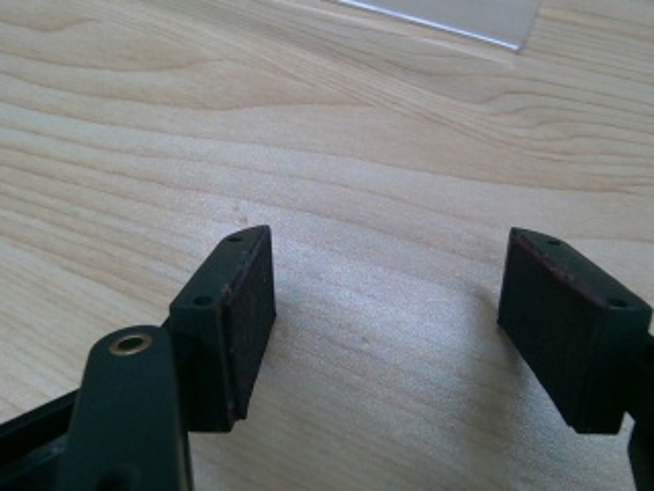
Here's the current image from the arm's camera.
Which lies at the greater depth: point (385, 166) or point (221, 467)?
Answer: point (385, 166)
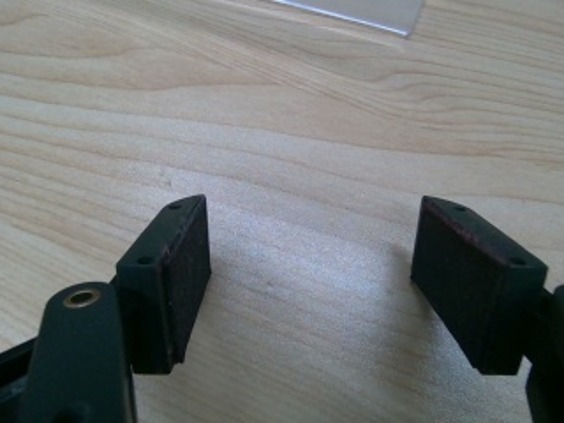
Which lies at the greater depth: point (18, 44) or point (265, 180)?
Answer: point (18, 44)
